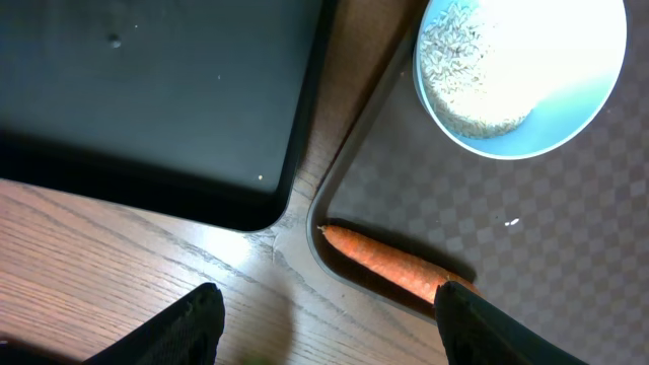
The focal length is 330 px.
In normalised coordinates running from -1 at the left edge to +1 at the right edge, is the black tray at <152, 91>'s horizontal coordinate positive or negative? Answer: negative
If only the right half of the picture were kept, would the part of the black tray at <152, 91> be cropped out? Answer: yes
